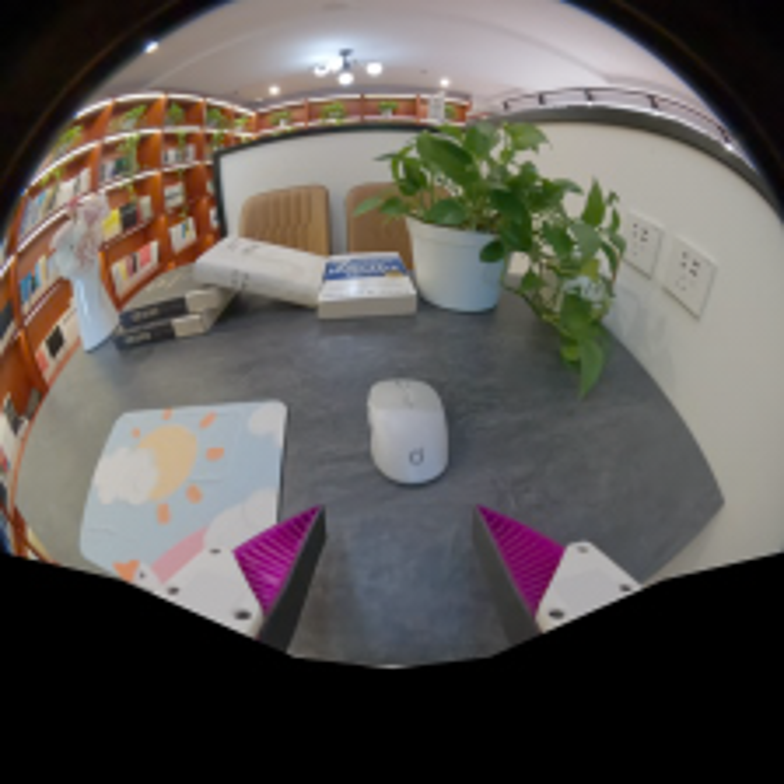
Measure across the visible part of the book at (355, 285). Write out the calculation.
True size ≈ 13.3 cm
Edges: (323, 285), (411, 285)
Size in pixels = 411 - 323 = 88 px
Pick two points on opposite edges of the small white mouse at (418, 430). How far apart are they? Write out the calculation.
True size ≈ 5.7 cm
Edges: (372, 430), (446, 430)
Size in pixels = 446 - 372 = 74 px
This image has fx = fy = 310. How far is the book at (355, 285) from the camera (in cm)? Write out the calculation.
Distance from the camera = focal length * true size / size in pixels = 310 * 13.3 / 88 = 46.9 cm
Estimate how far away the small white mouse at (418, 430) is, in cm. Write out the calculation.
Distance from the camera = focal length * true size / size in pixels = 310 * 5.7 / 74 = 23.9 cm
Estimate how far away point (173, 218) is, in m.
1.811
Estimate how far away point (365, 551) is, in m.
0.192
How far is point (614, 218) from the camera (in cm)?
26.1
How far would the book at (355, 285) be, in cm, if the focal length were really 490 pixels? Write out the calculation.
Distance from the camera = focal length * true size / size in pixels = 490 * 13.3 / 88 = 74.1 cm
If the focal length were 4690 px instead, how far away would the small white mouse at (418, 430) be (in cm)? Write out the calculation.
Distance from the camera = focal length * true size / size in pixels = 4690 * 5.7 / 74 = 361.3 cm
